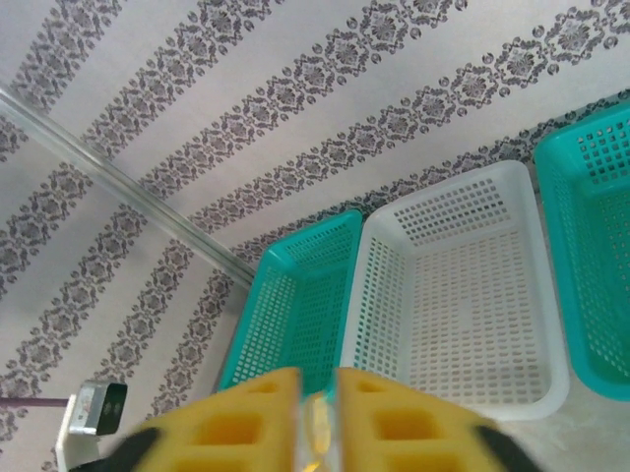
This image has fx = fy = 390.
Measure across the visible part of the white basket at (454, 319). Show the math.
Physical size ≈ 26.4 cm
Opposite edges: (348, 320), (552, 284)
Apparent size = √((552 - 348)² + (320 - 284)²) = 207 px
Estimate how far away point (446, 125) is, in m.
0.579
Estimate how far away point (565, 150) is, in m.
0.509
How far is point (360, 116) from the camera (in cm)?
60.2
